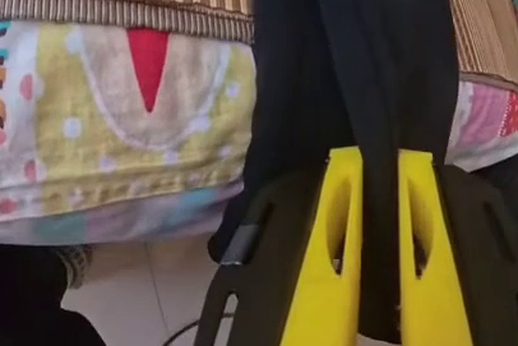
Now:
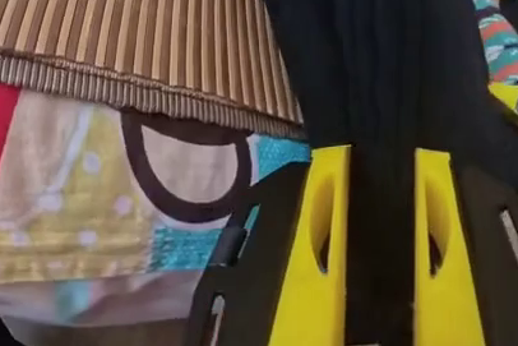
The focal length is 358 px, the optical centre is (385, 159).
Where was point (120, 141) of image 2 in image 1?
[252, 69]
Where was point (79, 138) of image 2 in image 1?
[222, 69]
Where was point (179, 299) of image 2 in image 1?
hidden
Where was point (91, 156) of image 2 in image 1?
[231, 83]
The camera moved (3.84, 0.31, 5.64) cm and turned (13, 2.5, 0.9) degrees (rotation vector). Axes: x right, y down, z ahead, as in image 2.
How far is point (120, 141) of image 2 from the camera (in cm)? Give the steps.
In image 1: (252, 69)
Lens distortion: too large to triangulate
Depth by eye ≈ 13.9 cm
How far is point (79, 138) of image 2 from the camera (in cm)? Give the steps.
In image 1: (222, 69)
Lens distortion: too large to triangulate
Depth by eye ≈ 12.3 cm
